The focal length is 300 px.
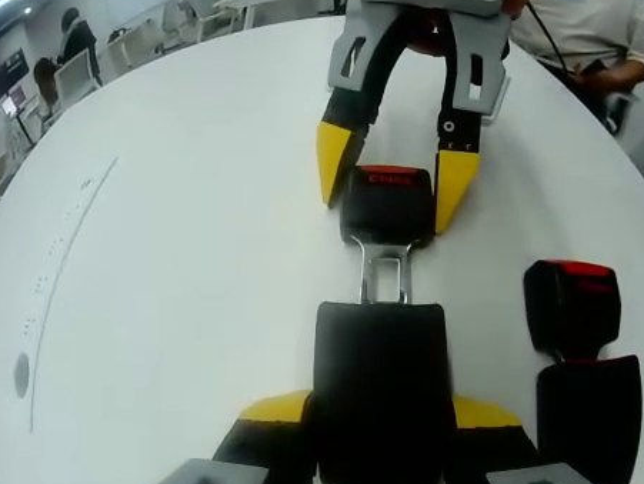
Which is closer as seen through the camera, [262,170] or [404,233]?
[404,233]

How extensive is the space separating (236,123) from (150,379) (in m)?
0.23

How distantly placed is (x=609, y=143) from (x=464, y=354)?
305mm

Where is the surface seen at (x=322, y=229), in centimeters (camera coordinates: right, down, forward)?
(0.0, -0.8, 18.3)

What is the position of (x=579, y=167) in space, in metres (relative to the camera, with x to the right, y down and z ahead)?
(0.220, -0.070, 0.188)

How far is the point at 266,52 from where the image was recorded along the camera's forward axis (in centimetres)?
40.7

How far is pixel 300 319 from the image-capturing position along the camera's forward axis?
0.498 ft

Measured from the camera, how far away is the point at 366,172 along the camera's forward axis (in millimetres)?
164

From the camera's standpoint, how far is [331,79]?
0.16 meters

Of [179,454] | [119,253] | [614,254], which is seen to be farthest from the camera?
[119,253]

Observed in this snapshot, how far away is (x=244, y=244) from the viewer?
7.28 inches

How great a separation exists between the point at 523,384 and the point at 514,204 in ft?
0.40

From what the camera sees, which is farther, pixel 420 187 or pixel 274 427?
pixel 420 187

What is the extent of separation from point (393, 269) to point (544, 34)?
3.314ft

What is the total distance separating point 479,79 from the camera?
129 mm

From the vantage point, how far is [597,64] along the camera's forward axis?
0.43 m

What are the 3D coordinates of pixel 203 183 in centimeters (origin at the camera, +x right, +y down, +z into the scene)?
(-9.7, -4.7, 22.8)

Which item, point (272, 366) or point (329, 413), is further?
point (272, 366)

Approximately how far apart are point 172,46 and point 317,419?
4.05 meters

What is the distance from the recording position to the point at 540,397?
0.10 m

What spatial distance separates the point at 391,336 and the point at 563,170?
8.46 inches

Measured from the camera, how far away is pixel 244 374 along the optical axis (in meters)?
0.14

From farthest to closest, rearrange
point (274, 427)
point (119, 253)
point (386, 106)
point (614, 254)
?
point (386, 106) > point (119, 253) > point (614, 254) > point (274, 427)
